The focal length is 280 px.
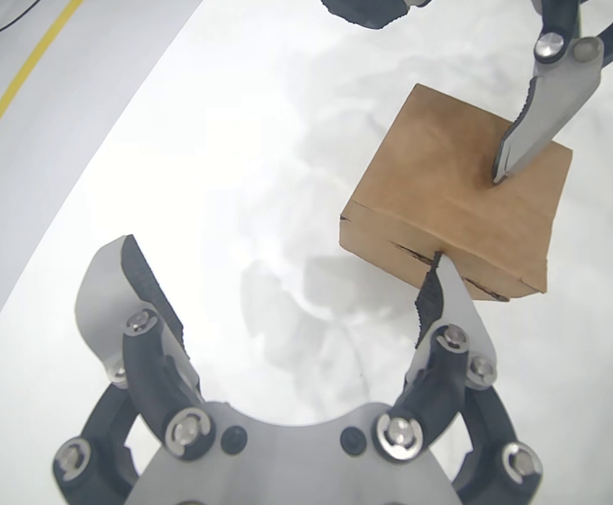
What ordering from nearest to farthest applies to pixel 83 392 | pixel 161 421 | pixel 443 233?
1. pixel 161 421
2. pixel 443 233
3. pixel 83 392

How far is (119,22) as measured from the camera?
1.087 metres

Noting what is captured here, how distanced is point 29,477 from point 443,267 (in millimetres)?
380

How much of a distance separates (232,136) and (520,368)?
0.937 ft

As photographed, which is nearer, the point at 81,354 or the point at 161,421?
the point at 161,421

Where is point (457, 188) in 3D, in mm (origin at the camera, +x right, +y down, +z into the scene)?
(66, -28, 121)

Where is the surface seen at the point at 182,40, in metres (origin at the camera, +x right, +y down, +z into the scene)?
(-0.122, -0.210, 0.256)

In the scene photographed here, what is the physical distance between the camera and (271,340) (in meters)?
0.214

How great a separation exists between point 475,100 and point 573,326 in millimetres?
185

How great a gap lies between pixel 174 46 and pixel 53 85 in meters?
1.425

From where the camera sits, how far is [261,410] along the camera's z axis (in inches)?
8.19

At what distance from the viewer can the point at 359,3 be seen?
0.498ft

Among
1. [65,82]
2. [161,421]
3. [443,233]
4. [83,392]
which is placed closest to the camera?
[161,421]

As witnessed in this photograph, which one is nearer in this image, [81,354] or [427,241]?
[427,241]

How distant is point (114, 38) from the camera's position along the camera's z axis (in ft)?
3.541

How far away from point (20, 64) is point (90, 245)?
5.845ft

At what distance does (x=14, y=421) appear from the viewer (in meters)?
0.229

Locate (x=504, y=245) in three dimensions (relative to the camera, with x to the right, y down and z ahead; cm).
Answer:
(8.2, -0.3, 11.5)

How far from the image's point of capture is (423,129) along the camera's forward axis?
0.122m

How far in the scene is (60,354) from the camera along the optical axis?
0.760ft

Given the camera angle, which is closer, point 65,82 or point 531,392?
point 531,392

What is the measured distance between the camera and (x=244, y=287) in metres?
0.221

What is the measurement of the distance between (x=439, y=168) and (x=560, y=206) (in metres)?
0.157
